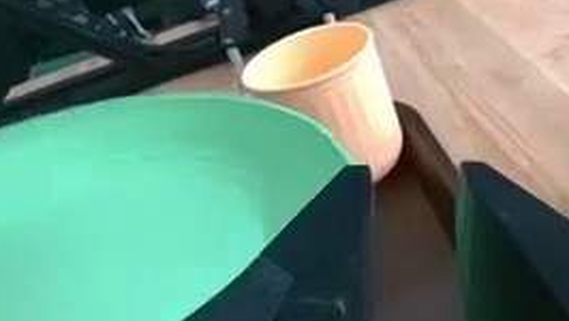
- Of the point at [204, 78] and the point at [527, 80], which lies nearer to the camera?
[A] the point at [204, 78] [B] the point at [527, 80]
- [B]
- How far from the point at [557, 217] is the point at [555, 52]?
[A] 31.5 cm [B] 47.8 cm
- [B]
- What's the spatial distance between the point at [396, 230] and the point at [527, 80]?
[A] 17.7 cm [B] 27.1 cm
- [A]
- What distance is the point at [557, 217] from the camera at?
[A] 12.7 cm [B] 5.4 cm [C] 8.3 cm
- [C]
